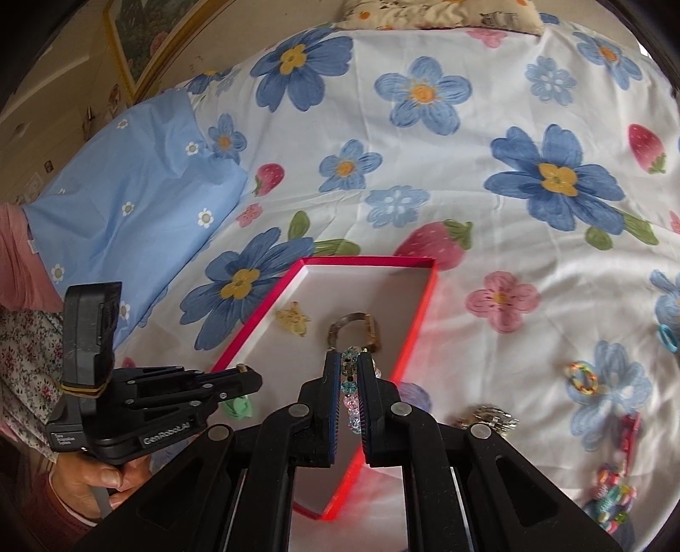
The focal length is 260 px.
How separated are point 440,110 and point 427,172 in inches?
5.15

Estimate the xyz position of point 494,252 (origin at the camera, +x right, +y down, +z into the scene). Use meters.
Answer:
(0.187, -0.048, 0.287)

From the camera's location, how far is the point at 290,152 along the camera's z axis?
22.52 inches

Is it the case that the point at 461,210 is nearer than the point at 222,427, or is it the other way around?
the point at 222,427

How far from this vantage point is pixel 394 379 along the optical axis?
0.204 m

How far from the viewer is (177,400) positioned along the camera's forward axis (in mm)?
137

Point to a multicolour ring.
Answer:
(583,378)

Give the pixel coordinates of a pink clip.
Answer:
[629,429]

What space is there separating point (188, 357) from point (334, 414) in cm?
38.0

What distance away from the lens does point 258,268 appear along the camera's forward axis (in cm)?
45.8

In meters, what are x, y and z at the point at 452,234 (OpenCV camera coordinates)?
(0.151, -0.080, 0.341)

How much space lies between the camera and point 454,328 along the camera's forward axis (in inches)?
9.76

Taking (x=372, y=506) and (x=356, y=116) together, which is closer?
(x=372, y=506)

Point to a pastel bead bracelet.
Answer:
[351, 399]

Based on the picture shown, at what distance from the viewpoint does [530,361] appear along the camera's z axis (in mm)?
187

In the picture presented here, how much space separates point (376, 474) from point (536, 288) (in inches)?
9.61

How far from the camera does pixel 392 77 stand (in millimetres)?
372

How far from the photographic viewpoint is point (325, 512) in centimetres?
13.2

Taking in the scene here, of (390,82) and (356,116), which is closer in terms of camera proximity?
(390,82)

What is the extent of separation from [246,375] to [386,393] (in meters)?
0.150

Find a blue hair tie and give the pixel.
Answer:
(667, 338)

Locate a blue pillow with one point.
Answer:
(128,191)

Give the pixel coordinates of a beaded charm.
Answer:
(610, 501)
